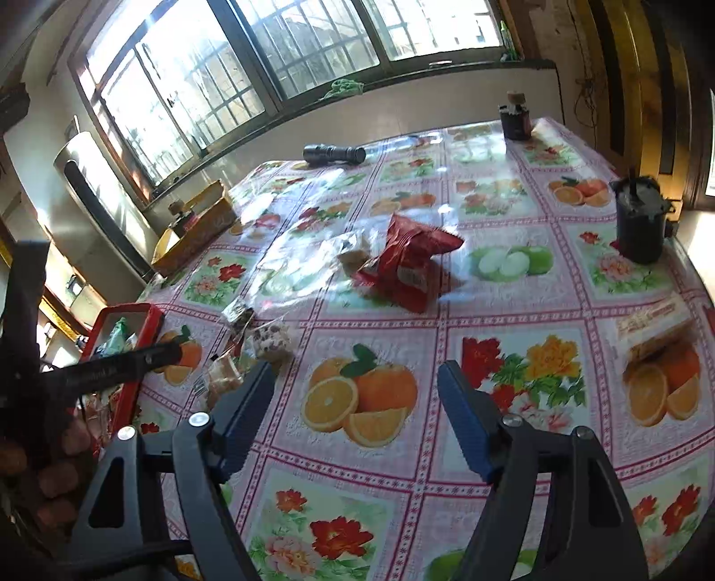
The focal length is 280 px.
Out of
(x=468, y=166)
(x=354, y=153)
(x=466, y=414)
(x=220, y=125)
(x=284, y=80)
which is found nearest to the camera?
(x=466, y=414)

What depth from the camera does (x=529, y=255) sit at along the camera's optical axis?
0.212 metres

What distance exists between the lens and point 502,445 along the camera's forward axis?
64mm

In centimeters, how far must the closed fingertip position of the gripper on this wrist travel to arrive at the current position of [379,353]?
8.3

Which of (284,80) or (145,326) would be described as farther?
(284,80)

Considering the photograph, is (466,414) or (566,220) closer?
(466,414)

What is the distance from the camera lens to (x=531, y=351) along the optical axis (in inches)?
6.28

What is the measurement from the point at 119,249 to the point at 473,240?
2.130 meters

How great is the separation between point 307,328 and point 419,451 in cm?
15.1

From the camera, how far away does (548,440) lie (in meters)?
0.061

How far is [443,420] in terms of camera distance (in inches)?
6.15

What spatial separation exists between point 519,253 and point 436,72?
3.532ft

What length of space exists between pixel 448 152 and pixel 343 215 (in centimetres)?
22.4

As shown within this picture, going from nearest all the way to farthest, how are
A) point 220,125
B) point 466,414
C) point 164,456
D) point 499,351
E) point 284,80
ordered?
point 164,456
point 466,414
point 499,351
point 284,80
point 220,125

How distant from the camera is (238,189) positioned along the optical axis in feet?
1.897

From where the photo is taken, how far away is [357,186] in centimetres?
43.2

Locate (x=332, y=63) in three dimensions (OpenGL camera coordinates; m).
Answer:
(-0.115, 1.192, -1.041)

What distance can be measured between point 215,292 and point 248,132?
53.32 inches

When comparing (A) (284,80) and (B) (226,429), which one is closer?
(B) (226,429)

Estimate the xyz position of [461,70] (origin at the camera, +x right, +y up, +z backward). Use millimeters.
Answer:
(438, 918, -783)

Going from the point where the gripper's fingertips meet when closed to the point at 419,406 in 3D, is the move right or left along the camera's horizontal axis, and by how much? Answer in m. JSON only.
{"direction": "right", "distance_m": 0.042}

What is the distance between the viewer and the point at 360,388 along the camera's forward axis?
19.5 centimetres

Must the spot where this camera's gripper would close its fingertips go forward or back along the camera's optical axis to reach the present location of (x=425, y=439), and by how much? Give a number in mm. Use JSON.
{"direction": "forward", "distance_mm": 23}

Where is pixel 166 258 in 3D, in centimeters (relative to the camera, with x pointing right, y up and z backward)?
(-32.3, 6.3, -38.9)

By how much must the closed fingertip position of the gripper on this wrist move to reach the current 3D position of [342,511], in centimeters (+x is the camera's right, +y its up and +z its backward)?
(-0.9, -10.1, -0.6)

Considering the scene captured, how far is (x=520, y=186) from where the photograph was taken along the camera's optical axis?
0.926 ft

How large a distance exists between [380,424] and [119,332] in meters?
0.382
